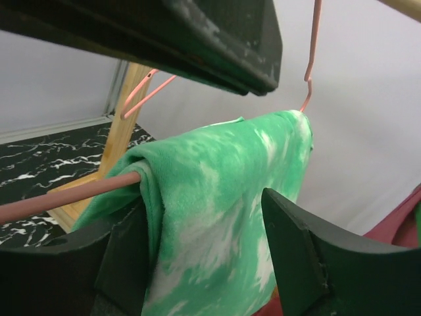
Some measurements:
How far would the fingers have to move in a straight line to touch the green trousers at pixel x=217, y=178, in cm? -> 2.2 centimetres.
